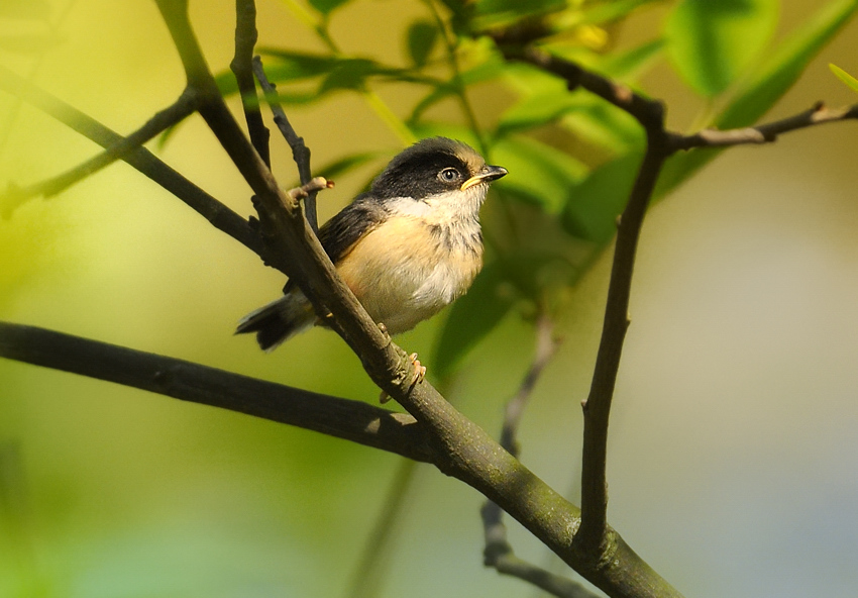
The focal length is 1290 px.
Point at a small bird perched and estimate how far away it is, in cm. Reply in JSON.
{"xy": [399, 242], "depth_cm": 42.3}
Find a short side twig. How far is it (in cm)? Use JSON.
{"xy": [290, 138], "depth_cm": 35.3}
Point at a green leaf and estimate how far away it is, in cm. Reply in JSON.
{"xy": [473, 317], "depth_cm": 36.4}
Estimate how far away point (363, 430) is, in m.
0.337
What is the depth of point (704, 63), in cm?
31.2
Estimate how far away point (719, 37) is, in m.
0.309
